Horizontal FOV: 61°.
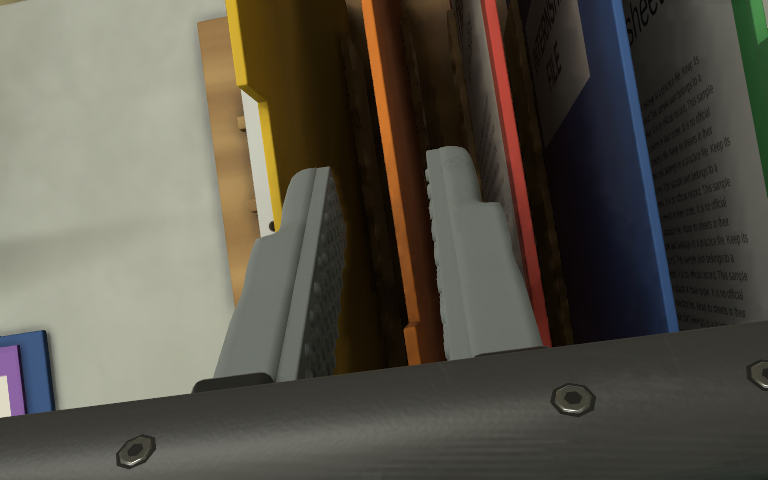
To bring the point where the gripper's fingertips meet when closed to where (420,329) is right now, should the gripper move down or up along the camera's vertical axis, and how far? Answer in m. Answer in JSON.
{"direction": "down", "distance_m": 0.035}

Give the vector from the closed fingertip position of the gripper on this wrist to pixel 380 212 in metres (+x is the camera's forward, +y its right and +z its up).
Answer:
(0.194, -0.002, 0.003)

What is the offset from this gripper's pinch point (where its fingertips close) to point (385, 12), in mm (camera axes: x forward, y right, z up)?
(59, 0, 67)

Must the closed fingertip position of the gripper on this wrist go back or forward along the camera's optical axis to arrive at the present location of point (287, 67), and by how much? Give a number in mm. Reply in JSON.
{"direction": "forward", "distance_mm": 40}

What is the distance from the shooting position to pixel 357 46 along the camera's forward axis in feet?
1.272

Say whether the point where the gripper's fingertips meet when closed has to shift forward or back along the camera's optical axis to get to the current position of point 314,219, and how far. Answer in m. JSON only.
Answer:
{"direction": "back", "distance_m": 0.025}

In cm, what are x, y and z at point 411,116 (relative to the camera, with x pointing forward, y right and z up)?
(30.2, 1.3, 5.8)

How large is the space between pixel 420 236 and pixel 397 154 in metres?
0.054

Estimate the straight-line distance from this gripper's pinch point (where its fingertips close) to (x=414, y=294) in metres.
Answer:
0.028

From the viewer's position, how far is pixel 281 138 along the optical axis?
18.3 centimetres

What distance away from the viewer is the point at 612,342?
7.7cm

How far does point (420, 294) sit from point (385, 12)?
0.103 meters

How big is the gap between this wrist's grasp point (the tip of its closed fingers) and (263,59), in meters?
0.051

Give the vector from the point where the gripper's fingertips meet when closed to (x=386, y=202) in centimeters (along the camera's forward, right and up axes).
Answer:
(21.7, 0.1, 1.0)

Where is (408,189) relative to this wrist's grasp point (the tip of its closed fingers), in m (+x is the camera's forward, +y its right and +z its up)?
(0.036, 0.007, 0.003)

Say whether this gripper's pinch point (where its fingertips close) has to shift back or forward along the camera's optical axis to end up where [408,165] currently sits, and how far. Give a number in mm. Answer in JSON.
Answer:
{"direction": "forward", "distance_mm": 55}

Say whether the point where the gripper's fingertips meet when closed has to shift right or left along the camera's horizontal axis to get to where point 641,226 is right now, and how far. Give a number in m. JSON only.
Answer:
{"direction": "right", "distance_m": 0.064}

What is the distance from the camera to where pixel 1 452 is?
7.9 cm

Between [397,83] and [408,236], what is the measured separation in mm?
80

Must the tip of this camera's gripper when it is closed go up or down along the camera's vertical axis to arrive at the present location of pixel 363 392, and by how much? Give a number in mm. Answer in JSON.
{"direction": "down", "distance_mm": 30}
